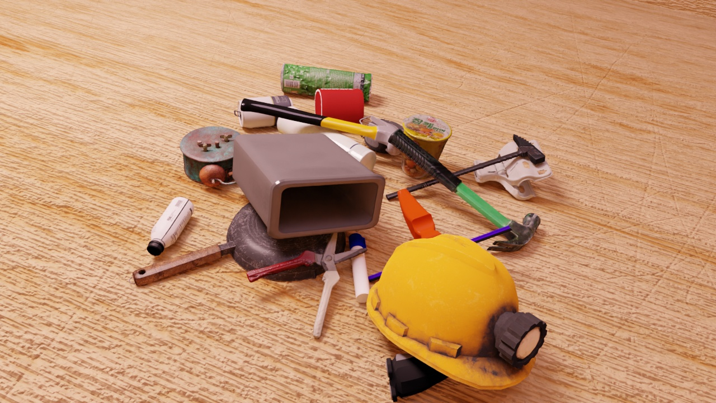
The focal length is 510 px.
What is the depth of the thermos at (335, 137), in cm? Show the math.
Edges: (277, 118), (376, 160)
Physical span across the view ≈ 22.2 cm
Span in pixels = √((376 - 277)² + (160 - 118)²) = 108 px
Depth = focal length × physical span / span in pixels = 510 × 22.2 / 108 = 104.8 cm
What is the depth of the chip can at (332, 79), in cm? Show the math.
Edges: (280, 77), (371, 88)
Physical span across the view ≈ 22.5 cm
Span in pixels = √((371 - 280)² + (88 - 77)²) = 92 px
Depth = focal length × physical span / span in pixels = 510 × 22.5 / 92 = 124.7 cm
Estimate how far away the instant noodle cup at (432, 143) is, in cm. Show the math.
Edges: (419, 114), (419, 179)
Physical span across the view ≈ 13.3 cm
Span in pixels = 179 - 114 = 65 px
Depth = focal length × physical span / span in pixels = 510 × 13.3 / 65 = 104.4 cm
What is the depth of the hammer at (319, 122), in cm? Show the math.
Edges: (239, 104), (399, 150)
Physical span across the view ≈ 33.5 cm
Span in pixels = √((399 - 239)² + (150 - 104)²) = 166 px
Depth = focal length × physical span / span in pixels = 510 × 33.5 / 166 = 102.9 cm
